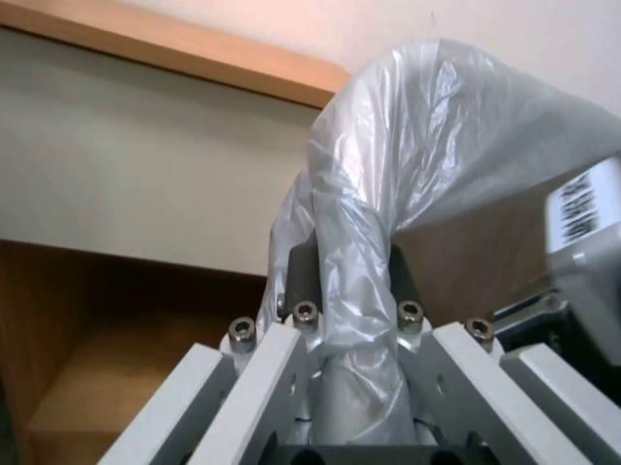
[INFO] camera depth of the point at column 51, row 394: 41.6 centimeters
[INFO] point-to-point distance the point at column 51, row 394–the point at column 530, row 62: 93.6 centimeters
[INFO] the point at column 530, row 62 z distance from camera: 64.1 centimeters
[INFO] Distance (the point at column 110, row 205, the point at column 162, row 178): 5.4 centimeters
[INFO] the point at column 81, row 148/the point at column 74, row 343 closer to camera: the point at column 81, row 148
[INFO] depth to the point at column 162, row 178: 29.1 centimeters
